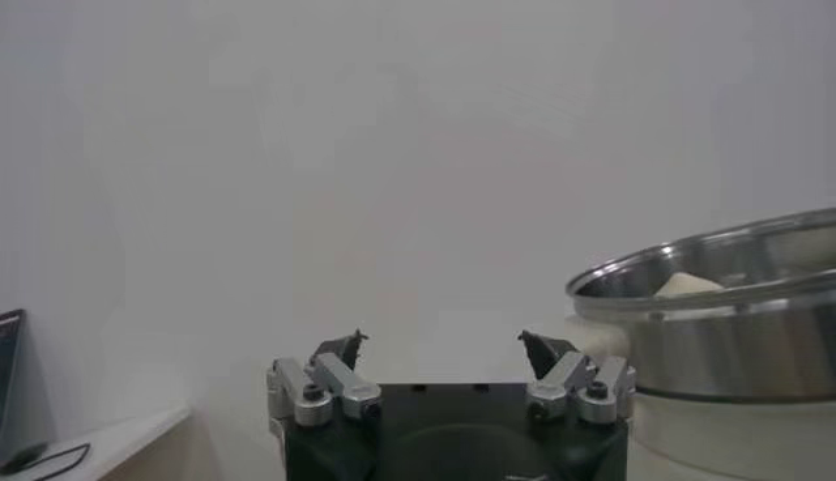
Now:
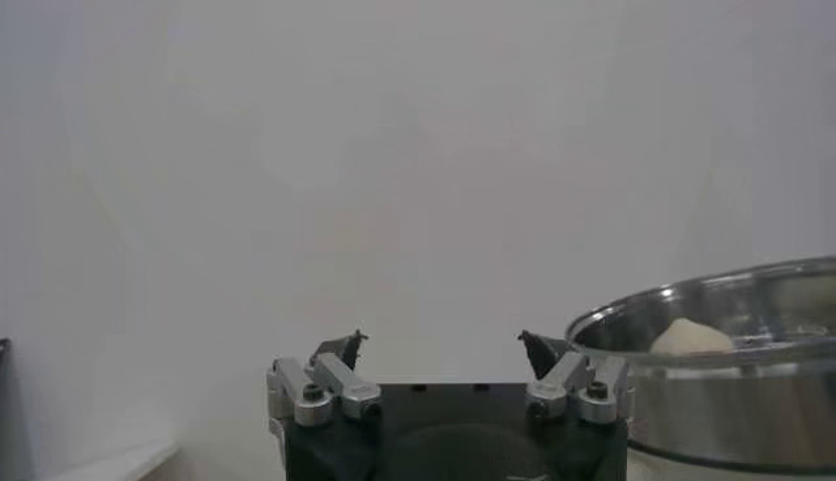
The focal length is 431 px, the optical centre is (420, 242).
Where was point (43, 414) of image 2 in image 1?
[61, 381]
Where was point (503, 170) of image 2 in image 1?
[505, 135]
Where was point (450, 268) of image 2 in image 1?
[452, 234]
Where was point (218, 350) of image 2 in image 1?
[226, 318]
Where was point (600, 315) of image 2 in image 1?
[601, 272]
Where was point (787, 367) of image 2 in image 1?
[778, 303]
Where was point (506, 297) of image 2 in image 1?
[508, 261]
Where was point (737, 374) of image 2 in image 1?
[730, 312]
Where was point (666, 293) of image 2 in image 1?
[667, 250]
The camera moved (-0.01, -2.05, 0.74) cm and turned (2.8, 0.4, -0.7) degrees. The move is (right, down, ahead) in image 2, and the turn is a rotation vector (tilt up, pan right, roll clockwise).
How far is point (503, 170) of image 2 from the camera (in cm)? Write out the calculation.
Same point in image 1: (505, 135)
Lens distortion: small
With the camera's turn undone = (505, 135) rotated by (-2.8, -0.4, 0.7) degrees = (502, 158)
Shift in y = 158 - 170 = -12 px
Pixels from centre = 158 - 242 = -84 px
Depth = (focal length × move down - pixels from centre × move ahead) / shift = (431 × (-2.05) - (-84) × 0.74) / (-12) = (-883.55 - (-62.16)) / (-12) = -821.39 / (-12) = 68.4 cm
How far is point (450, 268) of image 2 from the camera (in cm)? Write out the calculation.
Same point in image 1: (452, 234)
Lens distortion: small
With the camera's turn undone = (452, 234) rotated by (-2.8, -0.4, 0.7) degrees = (449, 255)
Shift in y = 255 - 268 = -13 px
Pixels from centre = 255 - 242 = 13 px
Depth = (focal length × move down - pixels from centre × move ahead) / shift = (431 × (-2.05) - 13 × 0.74) / (-13) = (-883.55 - 9.62) / (-13) = -893.17 / (-13) = 68.7 cm
